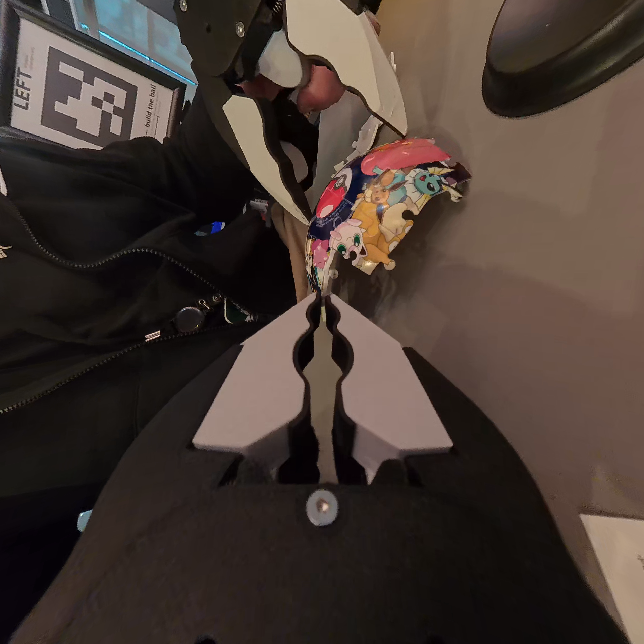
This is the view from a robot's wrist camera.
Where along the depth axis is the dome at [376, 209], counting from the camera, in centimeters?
The depth is 13.8 cm.

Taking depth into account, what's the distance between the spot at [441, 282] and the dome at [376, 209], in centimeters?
Approximately 5.0 cm.

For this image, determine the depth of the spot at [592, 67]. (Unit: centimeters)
Depth: 9.4 cm.

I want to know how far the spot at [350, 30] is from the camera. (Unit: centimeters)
Depth: 13.4 cm.

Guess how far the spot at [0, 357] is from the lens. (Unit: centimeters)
It's about 22.8 cm away.

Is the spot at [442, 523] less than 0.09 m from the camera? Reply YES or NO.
YES

